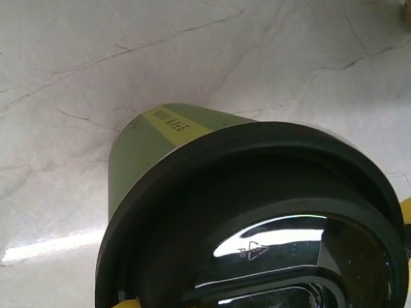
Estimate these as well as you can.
The 3D distance between pixel x=317, y=64 and pixel x=269, y=1 comes to 4 cm.
The nearer to the camera, of pixel x=101, y=148 and pixel x=181, y=156, is pixel x=181, y=156.
Measured from the camera, the farther of pixel x=314, y=122 and pixel x=68, y=212 is pixel x=314, y=122.
distance from pixel x=181, y=156 to pixel x=101, y=148 is roughly 12 cm
Seen from the camera, of pixel x=116, y=47 and pixel x=317, y=64 the further one is pixel x=317, y=64.
The depth of pixel x=269, y=1 is 20 cm.
